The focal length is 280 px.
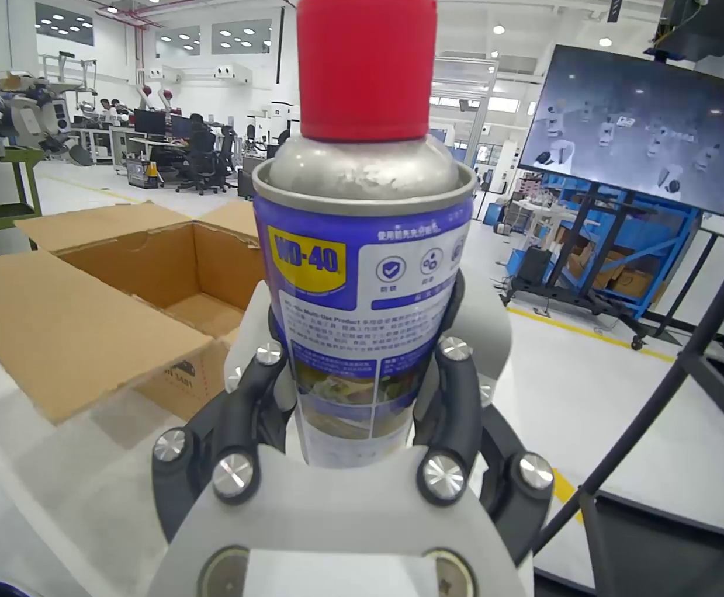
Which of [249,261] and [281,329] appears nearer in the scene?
[281,329]

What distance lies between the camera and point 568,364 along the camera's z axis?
172.8 cm

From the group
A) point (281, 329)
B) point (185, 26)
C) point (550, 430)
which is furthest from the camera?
point (185, 26)

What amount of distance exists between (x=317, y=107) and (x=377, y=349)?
6.6 centimetres

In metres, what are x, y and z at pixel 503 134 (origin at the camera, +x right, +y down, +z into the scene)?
(2.695, -3.118, 5.084)

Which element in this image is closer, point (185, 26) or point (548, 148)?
point (548, 148)

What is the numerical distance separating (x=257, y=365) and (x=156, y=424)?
14.05 inches

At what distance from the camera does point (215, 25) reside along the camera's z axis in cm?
490.0

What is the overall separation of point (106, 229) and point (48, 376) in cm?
34.3

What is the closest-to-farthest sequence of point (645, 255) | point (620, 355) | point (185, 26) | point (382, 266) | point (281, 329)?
1. point (382, 266)
2. point (281, 329)
3. point (620, 355)
4. point (645, 255)
5. point (185, 26)

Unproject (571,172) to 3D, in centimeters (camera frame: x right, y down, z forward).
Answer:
(161.5, -96.6, 205.3)

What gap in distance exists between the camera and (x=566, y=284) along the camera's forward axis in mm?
2660

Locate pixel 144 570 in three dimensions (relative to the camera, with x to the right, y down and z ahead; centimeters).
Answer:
(-18.6, 23.5, 21.5)

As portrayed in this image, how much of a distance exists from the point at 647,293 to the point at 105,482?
11.920ft

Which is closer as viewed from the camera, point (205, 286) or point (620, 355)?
point (205, 286)

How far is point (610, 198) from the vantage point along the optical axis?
2.101 m

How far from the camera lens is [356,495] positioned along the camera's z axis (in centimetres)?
5.7

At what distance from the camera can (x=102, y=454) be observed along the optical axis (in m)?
0.284

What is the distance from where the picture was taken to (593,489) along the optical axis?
547mm

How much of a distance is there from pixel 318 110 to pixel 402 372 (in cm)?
7.9

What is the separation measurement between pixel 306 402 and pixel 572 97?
2.846m

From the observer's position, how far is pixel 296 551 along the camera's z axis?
0.048 metres

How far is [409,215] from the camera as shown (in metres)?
0.062
